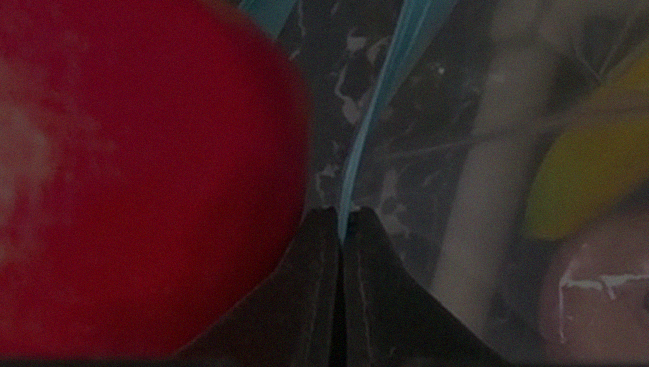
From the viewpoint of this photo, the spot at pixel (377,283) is 10.5cm away.
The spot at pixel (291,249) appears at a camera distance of 12.0cm.
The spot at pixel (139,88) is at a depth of 10.5cm.
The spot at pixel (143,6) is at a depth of 10.8cm.
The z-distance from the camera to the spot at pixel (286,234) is 12.4cm.
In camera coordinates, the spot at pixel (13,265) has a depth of 10.3cm.
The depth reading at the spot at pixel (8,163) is 10.2cm.
